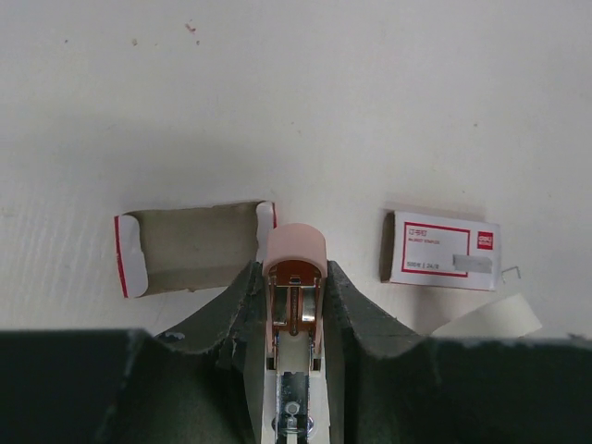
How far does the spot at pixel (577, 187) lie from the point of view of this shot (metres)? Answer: 0.237 meters.
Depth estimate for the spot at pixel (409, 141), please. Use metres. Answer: 0.208 meters.
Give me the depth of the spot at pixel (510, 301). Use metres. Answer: 0.144 meters.
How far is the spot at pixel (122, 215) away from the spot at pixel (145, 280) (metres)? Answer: 0.031 meters.
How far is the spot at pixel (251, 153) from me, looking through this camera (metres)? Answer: 0.186 meters.
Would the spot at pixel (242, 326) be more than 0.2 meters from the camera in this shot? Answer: Nope.
